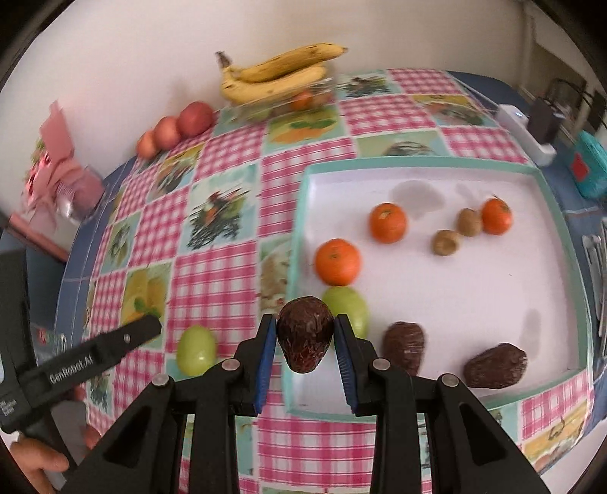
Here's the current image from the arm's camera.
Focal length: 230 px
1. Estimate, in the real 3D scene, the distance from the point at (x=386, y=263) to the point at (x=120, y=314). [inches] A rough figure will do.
About 15 inches apart.
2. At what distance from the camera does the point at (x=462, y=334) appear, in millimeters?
Close to 155 millimeters.
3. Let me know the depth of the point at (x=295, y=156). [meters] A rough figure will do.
Around 0.28 meters.
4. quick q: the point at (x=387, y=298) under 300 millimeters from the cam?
Yes.
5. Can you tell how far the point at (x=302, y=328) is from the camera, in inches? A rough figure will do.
Approximately 5 inches.
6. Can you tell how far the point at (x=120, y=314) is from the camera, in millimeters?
It's roughly 275 millimeters from the lens.
